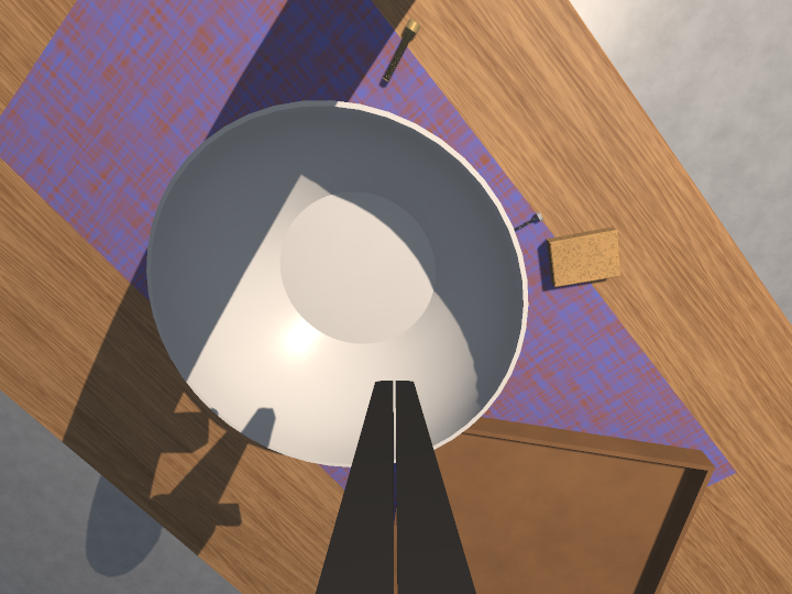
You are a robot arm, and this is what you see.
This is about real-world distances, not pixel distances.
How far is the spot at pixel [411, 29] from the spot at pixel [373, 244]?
~6.2in.

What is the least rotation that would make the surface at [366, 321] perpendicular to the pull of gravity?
~0°.

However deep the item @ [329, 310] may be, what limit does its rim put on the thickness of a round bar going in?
~9.9in.

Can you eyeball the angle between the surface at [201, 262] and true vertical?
~32°.

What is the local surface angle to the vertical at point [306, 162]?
~44°.

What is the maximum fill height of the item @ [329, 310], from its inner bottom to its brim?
~3.5in.

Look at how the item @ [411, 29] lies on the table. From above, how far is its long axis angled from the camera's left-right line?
~60°.

